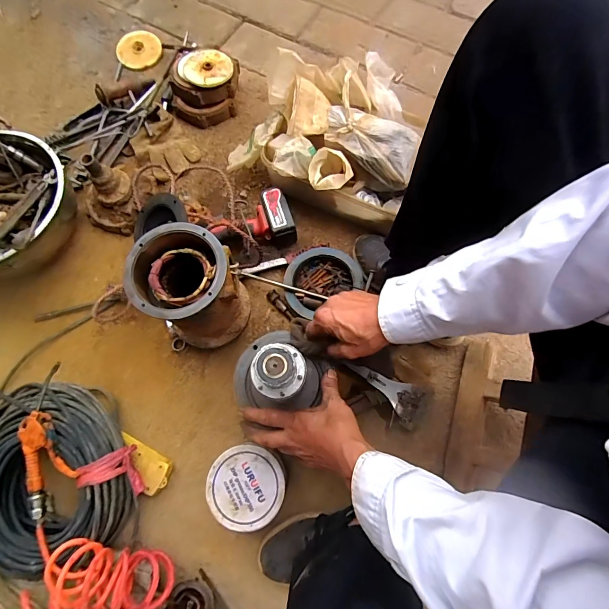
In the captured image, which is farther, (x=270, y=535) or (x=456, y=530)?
(x=270, y=535)

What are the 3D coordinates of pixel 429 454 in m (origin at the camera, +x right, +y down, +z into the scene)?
(0.223, 0.268, 0.657)

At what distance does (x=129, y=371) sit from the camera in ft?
2.250

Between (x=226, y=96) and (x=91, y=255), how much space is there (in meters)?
0.460

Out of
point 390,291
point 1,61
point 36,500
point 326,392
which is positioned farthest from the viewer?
point 1,61

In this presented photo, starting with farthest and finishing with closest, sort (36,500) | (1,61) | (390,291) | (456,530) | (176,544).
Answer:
1. (1,61)
2. (176,544)
3. (36,500)
4. (390,291)
5. (456,530)

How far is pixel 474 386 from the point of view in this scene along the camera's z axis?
2.117 ft

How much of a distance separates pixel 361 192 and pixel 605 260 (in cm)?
48.7

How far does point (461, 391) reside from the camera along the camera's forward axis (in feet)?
2.175

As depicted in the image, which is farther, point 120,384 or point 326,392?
point 120,384

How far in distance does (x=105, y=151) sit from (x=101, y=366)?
0.493m

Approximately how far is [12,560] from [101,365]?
306mm

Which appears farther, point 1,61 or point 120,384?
point 1,61

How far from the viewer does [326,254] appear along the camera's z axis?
2.351 ft

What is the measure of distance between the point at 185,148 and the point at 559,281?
778 millimetres

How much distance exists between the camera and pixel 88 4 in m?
0.985

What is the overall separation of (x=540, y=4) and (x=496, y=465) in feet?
1.925

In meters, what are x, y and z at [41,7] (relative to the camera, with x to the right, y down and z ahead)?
(-0.708, -0.801, 0.987)

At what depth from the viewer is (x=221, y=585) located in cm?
58.6

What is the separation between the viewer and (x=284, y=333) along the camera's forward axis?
1.717 feet

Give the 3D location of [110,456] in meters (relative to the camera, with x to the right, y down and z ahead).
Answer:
(-0.300, 0.235, 0.566)

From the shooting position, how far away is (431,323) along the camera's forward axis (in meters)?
0.379

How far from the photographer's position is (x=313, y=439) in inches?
16.96
